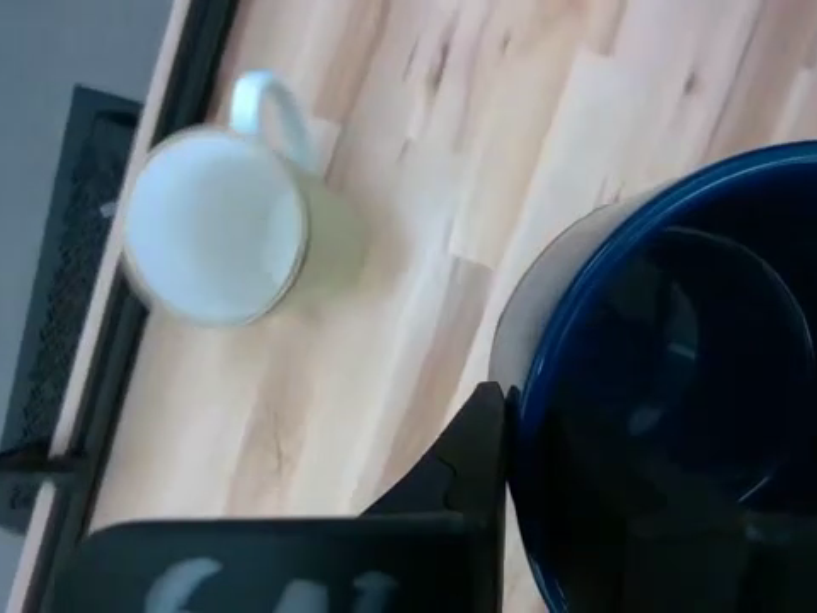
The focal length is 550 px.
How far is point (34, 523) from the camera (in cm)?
38.2
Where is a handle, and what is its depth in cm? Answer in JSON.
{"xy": [261, 85], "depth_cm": 27.0}
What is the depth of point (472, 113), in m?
0.35
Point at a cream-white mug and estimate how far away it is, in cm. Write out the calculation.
Pixel: (242, 232)
Edge pixels: (184, 131), (275, 304)
Size in pixels = sqrt((275 - 184)**2 + (304 - 131)**2) = 195 px
Actual size ~ 8.9 cm
Depth = focal length * actual size / size in pixels = 550 * 8.9 / 195 = 25.1 cm
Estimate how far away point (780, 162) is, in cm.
8.6
